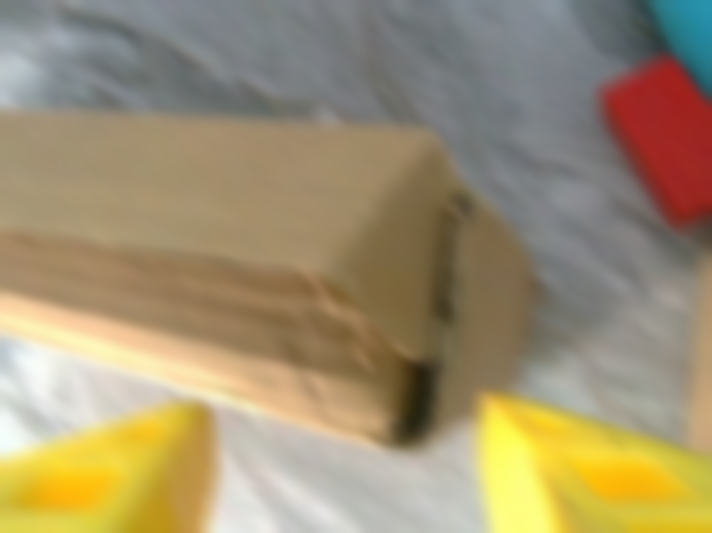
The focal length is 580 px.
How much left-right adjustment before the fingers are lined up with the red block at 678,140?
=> Something like 127 mm right.
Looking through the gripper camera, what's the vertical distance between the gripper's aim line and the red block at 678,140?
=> Go 3 mm up.
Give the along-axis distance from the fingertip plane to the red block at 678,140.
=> 136 mm along the approach axis.
